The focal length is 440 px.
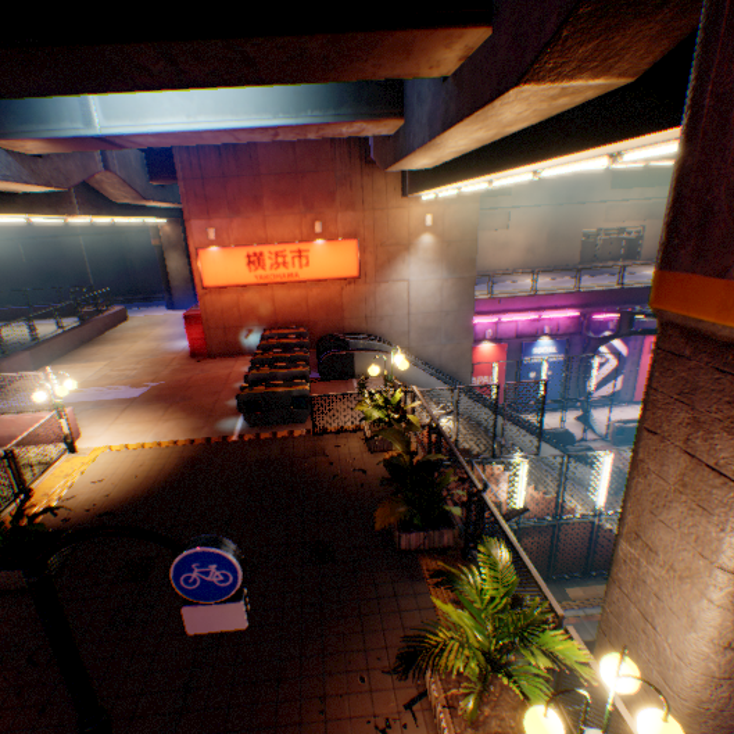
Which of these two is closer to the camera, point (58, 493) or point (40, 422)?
point (58, 493)

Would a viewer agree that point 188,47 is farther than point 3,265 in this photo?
No

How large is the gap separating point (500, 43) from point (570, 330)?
2300 cm

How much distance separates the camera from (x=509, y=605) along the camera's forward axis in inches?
170

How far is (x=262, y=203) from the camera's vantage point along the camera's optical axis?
18225 mm

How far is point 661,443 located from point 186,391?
14710 mm

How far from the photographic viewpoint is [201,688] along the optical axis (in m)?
5.37

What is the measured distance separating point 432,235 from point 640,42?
48.7 feet

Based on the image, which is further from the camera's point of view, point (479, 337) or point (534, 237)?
point (534, 237)

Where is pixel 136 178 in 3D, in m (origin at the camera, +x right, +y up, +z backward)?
(-9.92, 8.06, -18.84)

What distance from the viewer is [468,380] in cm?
2183

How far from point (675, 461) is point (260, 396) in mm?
10153

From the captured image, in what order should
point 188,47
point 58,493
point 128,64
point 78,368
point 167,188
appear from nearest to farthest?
point 188,47 → point 128,64 → point 58,493 → point 78,368 → point 167,188

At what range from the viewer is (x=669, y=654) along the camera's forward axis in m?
4.37

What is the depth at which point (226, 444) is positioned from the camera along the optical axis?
38.5 ft

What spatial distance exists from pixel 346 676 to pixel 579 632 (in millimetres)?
10707

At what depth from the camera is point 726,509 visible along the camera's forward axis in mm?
3713

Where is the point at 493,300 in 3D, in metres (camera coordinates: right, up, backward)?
(6.88, 3.63, -25.24)

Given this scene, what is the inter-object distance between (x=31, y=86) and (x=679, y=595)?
10.5m

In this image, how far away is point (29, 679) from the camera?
5.48m

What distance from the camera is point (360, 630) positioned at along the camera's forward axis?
6184mm

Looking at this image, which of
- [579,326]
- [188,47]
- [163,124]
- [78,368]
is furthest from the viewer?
[579,326]

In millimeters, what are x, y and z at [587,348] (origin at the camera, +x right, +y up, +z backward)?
(11944, 926, -25143)
